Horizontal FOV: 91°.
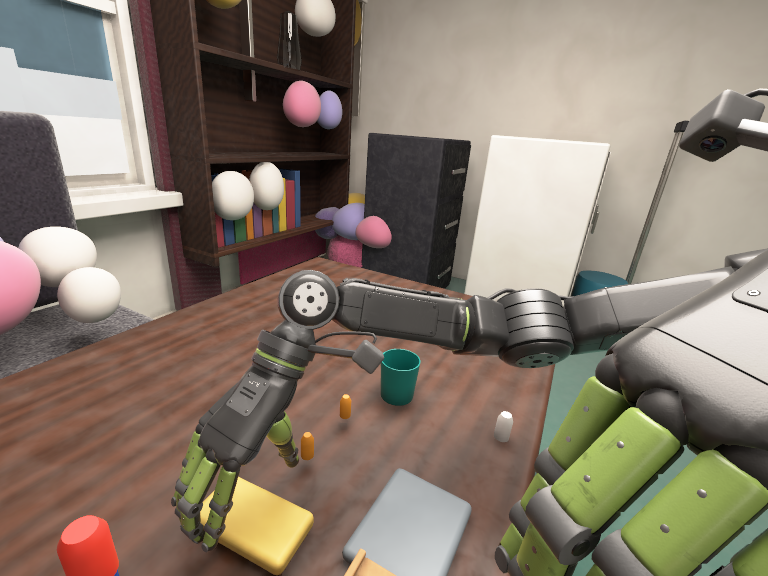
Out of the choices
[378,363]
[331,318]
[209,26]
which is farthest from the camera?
[209,26]

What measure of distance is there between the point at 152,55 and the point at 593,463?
7.462 ft

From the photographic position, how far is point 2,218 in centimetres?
114.3

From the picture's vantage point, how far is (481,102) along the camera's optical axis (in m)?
2.930

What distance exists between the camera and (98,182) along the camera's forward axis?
5.879 feet

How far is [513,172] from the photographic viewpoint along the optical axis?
2183 mm

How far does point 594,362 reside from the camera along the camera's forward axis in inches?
89.67

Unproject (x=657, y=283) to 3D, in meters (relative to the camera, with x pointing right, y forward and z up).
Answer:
(0.324, 0.446, 0.005)

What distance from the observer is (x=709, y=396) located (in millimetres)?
108

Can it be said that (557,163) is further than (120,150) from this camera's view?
Yes

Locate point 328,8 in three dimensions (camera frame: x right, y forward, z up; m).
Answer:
(-0.326, 2.215, 1.641)

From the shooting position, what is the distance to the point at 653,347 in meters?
0.127

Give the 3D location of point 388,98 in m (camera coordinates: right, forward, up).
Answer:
(0.039, 3.260, 1.638)

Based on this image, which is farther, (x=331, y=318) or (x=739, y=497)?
(x=331, y=318)

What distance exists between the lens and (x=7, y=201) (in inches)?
45.02

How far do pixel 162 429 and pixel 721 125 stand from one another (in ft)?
2.310

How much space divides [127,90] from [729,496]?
233.6 centimetres

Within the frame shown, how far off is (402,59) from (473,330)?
10.755 ft

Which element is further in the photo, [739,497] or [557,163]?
[557,163]

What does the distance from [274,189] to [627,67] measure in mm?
2405

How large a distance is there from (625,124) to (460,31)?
137.7cm

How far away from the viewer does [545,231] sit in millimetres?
2199

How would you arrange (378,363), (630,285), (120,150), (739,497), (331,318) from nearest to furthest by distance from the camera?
(739,497) → (378,363) → (331,318) → (630,285) → (120,150)
